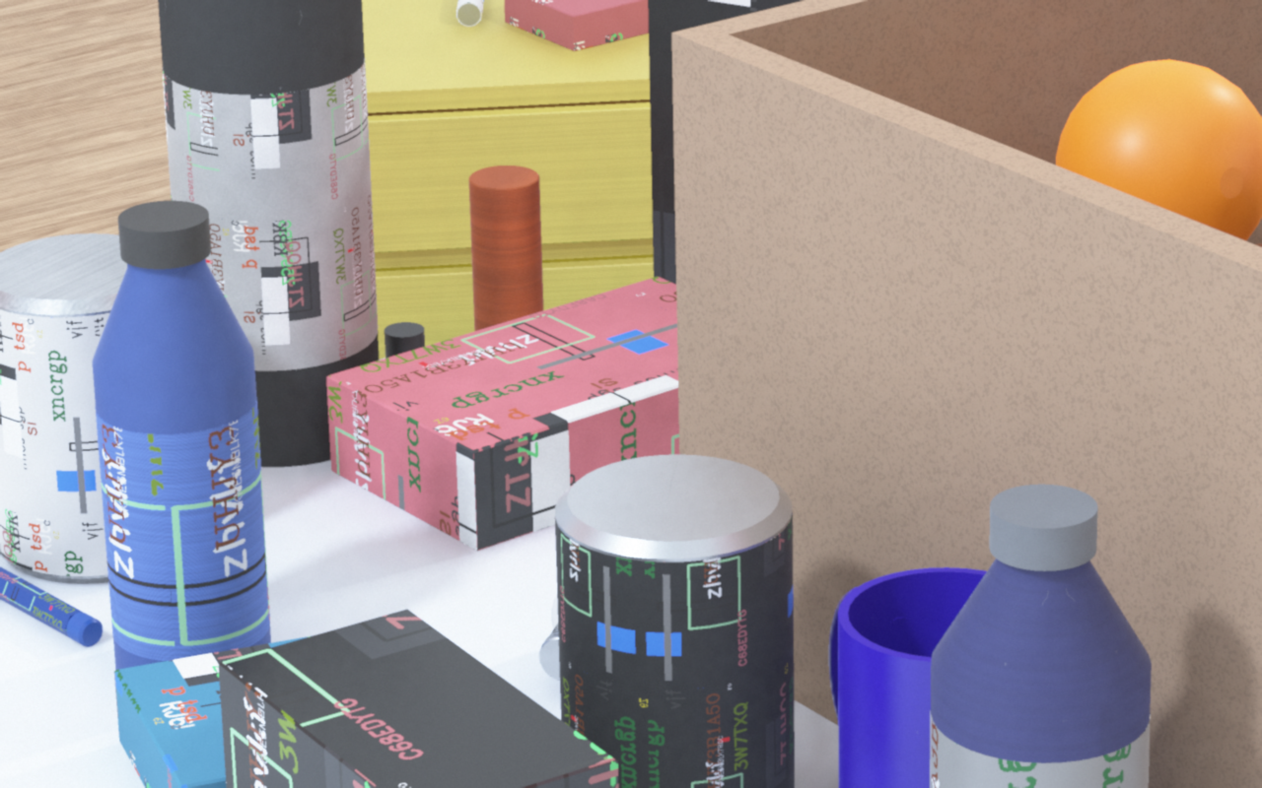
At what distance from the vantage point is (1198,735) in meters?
1.254

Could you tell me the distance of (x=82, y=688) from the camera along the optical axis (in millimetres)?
1448

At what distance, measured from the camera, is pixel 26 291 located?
4.891 feet

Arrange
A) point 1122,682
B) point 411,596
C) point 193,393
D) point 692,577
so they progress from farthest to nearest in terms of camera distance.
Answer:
point 411,596 → point 193,393 → point 692,577 → point 1122,682

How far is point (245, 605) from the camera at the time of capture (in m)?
1.434

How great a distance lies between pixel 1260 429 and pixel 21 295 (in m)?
0.489

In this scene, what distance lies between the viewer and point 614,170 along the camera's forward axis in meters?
2.903

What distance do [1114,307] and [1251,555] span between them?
84 millimetres

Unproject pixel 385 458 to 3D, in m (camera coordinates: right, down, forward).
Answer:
(-0.091, 0.024, 1.577)

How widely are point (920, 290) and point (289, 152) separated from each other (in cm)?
34.0

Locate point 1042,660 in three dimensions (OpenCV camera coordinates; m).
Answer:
(0.114, 0.074, 1.175)

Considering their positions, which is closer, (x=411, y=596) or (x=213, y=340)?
(x=213, y=340)

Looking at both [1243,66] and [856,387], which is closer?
[856,387]

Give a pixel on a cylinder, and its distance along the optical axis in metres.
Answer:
[506,244], 1.682 metres

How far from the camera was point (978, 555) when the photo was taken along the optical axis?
132.2cm

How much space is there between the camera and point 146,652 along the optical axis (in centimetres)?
143.3

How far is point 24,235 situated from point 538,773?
3.155 metres

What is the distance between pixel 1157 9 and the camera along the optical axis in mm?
1500
